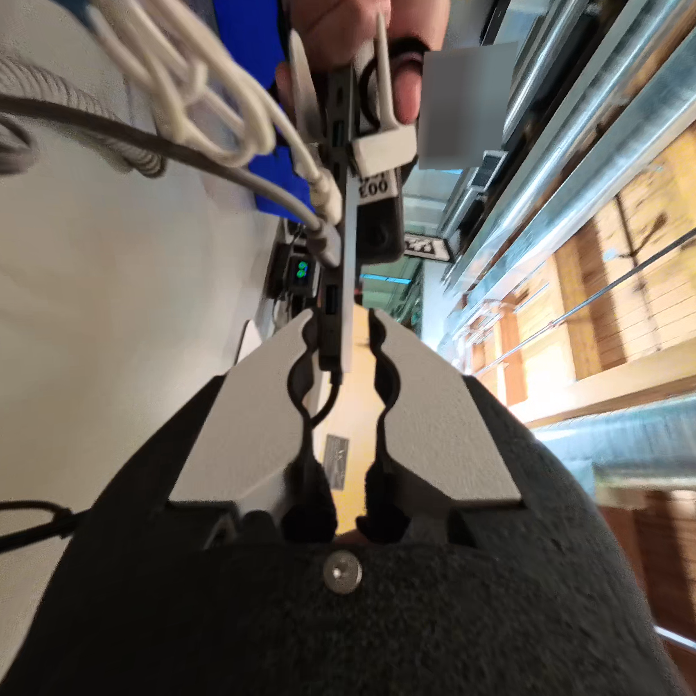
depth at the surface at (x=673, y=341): 259.2 centimeters
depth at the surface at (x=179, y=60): 7.2 centimeters
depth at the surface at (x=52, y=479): 17.4 centimeters
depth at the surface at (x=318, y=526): 9.6 centimeters
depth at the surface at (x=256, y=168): 39.1 centimeters
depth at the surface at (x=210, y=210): 32.7 centimeters
